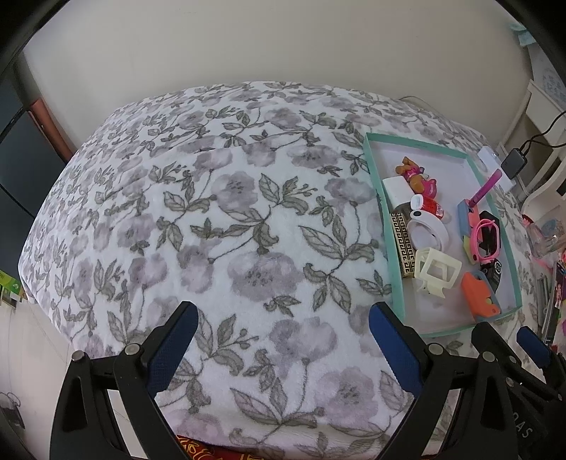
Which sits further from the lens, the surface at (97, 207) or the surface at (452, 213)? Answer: The surface at (97, 207).
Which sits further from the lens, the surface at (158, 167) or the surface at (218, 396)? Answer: The surface at (158, 167).
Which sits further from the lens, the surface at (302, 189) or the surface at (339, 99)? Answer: The surface at (339, 99).
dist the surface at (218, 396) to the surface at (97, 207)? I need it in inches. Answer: Approximately 15.5 inches.
